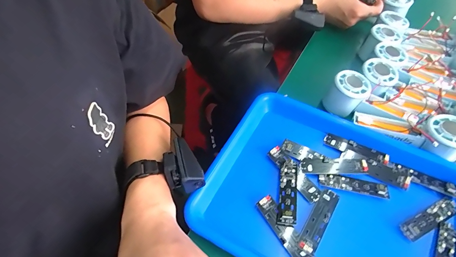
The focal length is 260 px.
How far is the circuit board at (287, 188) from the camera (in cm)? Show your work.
Edge pixels: (289, 159), (286, 226)
True span ≈ 9.0 cm
Span in the image = √((289 - 286)² + (226 - 159)²) = 67 px
Distance from the camera = focal length × true span / span in the image = 260 × 9.0 / 67 = 34.9 cm
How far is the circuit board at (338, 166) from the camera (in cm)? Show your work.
Edge pixels: (300, 166), (368, 166)
True span ≈ 9.7 cm
Span in the image = 368 - 300 = 68 px
Distance from the camera = focal length × true span / span in the image = 260 × 9.7 / 68 = 37.1 cm
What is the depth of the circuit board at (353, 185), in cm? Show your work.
Edge pixels: (318, 178), (388, 192)
True span ≈ 9.9 cm
Span in the image = √((388 - 318)² + (192 - 178)²) = 71 px
Distance from the camera = focal length × true span / span in the image = 260 × 9.9 / 71 = 36.3 cm
